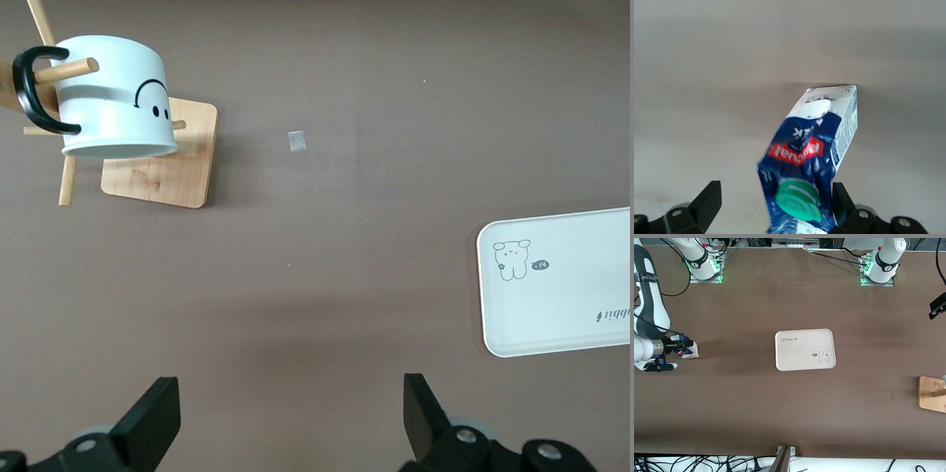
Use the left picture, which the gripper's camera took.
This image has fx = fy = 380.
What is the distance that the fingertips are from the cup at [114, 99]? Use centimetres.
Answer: around 26.5 centimetres
